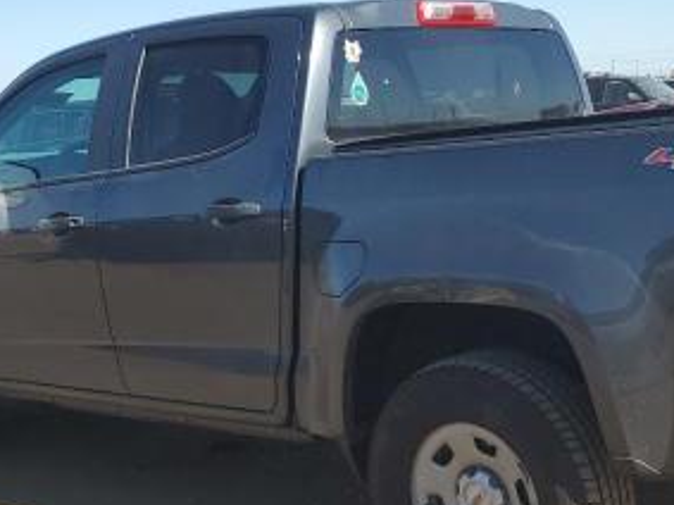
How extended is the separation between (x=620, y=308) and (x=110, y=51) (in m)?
2.51

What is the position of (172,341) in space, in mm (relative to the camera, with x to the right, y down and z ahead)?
(-589, 326, 4443)

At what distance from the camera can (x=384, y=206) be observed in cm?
368

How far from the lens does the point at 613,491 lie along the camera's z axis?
329 centimetres

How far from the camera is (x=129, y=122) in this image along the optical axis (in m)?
4.67

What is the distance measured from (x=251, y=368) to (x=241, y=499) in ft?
3.79

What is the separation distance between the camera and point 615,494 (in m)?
3.30

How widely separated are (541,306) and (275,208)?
1119 mm

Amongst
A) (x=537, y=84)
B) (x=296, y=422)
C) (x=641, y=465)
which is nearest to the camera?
(x=641, y=465)

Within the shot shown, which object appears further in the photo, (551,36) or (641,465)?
(551,36)

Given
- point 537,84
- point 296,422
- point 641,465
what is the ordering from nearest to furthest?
point 641,465, point 296,422, point 537,84

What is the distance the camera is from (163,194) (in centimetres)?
441

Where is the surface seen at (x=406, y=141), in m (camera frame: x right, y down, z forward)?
(0.22, -0.34, 3.79)

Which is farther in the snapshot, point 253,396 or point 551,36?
point 551,36

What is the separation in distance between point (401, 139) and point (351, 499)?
178cm

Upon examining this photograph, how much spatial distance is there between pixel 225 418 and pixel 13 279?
129cm

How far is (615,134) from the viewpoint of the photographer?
3.13 m

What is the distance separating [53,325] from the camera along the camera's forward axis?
495cm

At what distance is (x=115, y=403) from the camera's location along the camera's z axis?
479cm

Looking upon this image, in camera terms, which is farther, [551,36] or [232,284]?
[551,36]

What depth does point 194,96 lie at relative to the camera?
4.48 meters

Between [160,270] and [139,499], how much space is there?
4.30 feet

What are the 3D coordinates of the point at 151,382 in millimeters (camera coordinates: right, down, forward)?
(-688, 487, 4582)
